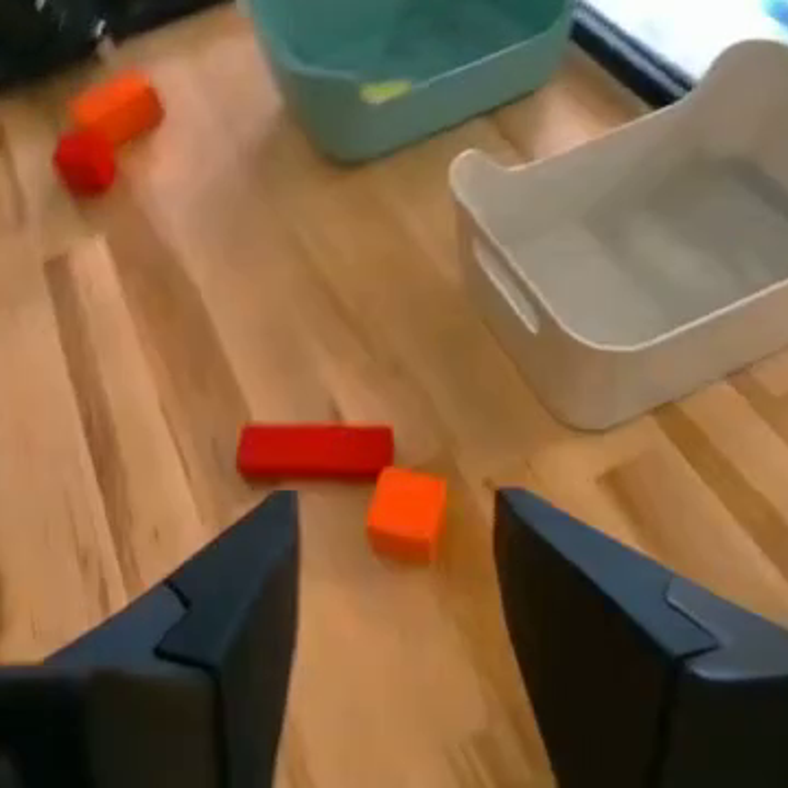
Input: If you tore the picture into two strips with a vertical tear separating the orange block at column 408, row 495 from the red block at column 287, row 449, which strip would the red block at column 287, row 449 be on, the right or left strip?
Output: left
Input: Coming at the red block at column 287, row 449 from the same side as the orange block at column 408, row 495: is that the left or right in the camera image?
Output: right
